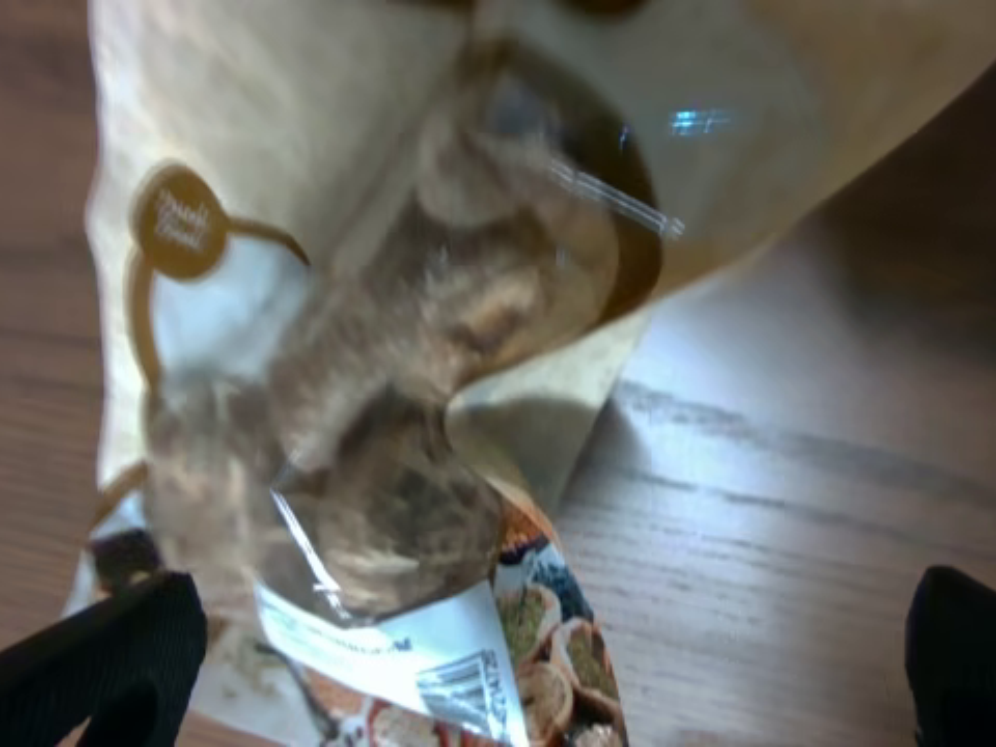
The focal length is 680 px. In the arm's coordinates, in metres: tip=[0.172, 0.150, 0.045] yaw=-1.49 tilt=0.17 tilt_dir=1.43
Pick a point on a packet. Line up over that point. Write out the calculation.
Packet: pixel (416, 183)
Going straight down, the gripper lands at: (546, 493)
Gap right in the image ≈ -0.019 m
Gap up in the image ≈ 0.055 m
Image right, in the arm's axes = (cos(yaw), sin(yaw)) = (cos(-1.49), sin(-1.49)) = (0.081, -0.997)
Image up, in the arm's axes = (-sin(yaw), cos(yaw)) = (0.997, 0.081)
Move = gap right × image right + gap up × image up = -0.019 × (0.081, -0.997) + 0.055 × (0.997, 0.081) = (0.053, 0.023) m
Target = tip + move = (0.172, 0.150) + (0.053, 0.023) = (0.225, 0.173) m
Distance to move = √(0.053² + 0.023²) = 0.058 m
Already lined up (within 0.02 m)? 0.058 ≥ 0.02, so no
